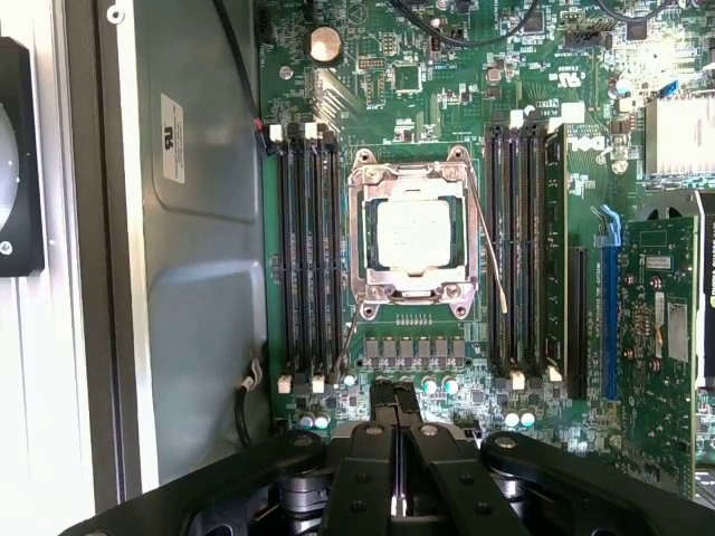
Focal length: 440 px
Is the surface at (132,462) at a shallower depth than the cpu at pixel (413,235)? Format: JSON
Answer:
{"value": true}
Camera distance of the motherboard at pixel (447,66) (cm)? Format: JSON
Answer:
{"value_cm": 25.8}
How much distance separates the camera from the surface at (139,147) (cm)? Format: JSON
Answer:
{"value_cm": 12.1}
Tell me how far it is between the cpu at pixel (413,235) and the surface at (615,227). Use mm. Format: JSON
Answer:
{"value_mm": 111}
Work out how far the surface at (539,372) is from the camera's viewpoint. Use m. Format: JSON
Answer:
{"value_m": 0.259}
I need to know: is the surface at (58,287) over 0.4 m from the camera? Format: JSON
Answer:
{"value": false}
